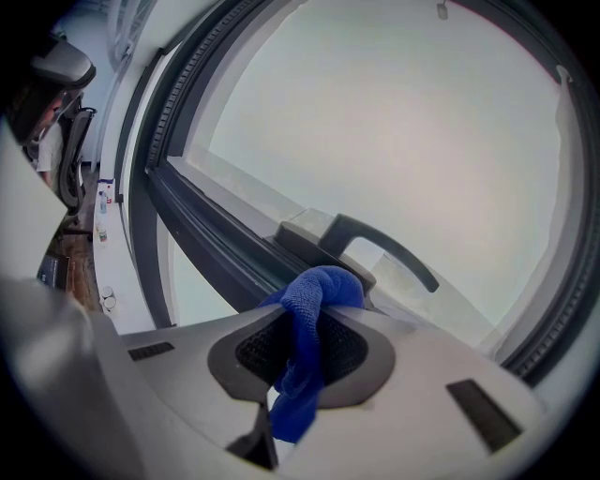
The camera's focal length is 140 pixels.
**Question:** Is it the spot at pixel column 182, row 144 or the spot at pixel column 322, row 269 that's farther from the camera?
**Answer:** the spot at pixel column 182, row 144

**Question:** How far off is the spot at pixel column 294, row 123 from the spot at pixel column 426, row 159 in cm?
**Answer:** 16.5 cm

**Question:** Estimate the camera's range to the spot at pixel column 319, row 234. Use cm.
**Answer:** 17.2 cm

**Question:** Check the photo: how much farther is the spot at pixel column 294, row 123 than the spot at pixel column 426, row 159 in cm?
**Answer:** 4.6 cm

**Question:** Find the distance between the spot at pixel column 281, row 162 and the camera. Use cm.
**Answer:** 17.6 cm

